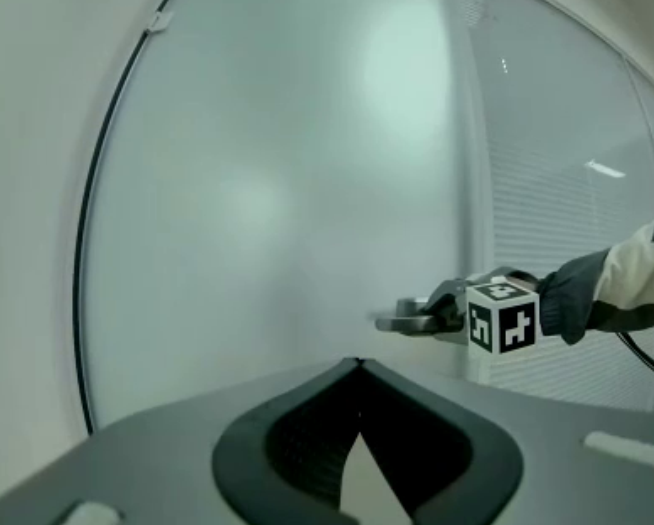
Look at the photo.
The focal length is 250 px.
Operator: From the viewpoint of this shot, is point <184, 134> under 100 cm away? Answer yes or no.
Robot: yes
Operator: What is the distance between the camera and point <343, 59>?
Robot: about 50.3 cm
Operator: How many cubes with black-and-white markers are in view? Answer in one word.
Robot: One
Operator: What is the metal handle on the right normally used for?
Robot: Opening a door
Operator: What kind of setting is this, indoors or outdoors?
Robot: Indoors
